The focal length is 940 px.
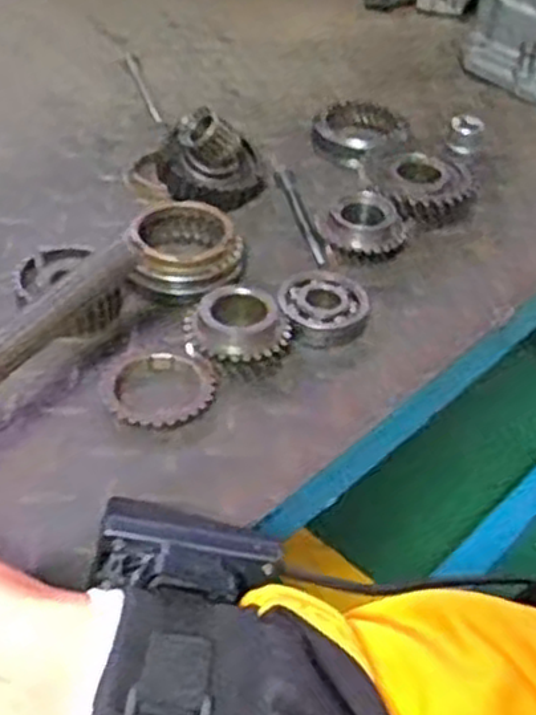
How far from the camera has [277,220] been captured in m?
0.623

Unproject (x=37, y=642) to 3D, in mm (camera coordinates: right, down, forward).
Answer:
(-73, 91, 310)

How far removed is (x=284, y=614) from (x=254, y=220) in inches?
13.31

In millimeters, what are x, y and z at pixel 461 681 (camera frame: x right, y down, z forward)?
(68, 114, 333)

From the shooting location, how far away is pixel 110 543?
0.355 m

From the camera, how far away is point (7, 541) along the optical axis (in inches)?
16.45

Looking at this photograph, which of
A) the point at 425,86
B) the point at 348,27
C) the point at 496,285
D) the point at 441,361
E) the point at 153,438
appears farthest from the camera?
the point at 348,27

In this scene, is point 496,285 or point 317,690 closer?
point 317,690

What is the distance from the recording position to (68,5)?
2.848 feet

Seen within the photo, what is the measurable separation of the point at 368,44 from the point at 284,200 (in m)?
0.285

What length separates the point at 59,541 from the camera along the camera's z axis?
16.32 inches

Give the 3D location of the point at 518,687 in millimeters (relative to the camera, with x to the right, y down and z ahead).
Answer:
(88, 116, 332)

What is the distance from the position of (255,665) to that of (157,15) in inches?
27.69

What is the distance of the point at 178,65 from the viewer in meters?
0.788

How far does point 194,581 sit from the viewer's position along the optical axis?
1.127 ft

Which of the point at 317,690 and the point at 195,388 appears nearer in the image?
the point at 317,690

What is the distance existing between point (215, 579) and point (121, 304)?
0.757 ft

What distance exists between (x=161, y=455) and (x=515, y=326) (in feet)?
0.787

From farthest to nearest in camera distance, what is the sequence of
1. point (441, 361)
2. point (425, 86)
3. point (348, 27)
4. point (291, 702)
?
point (348, 27), point (425, 86), point (441, 361), point (291, 702)

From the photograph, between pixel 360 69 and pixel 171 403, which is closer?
pixel 171 403

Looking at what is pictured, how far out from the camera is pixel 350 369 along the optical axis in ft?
1.694

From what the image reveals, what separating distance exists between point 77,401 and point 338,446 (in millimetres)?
133

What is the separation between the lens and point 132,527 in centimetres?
35.9
